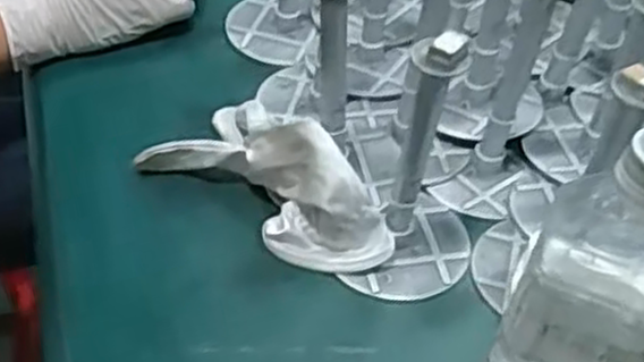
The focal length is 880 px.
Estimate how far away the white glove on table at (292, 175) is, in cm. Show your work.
Edges: (171, 142), (376, 268)
Physical size ~ 15.3 cm
Size in pixels = sqrt((376 - 171)**2 + (268 - 142)**2) = 241 px
Depth = focal length * physical size / size in pixels = 880 * 15.3 / 241 = 55.9 cm
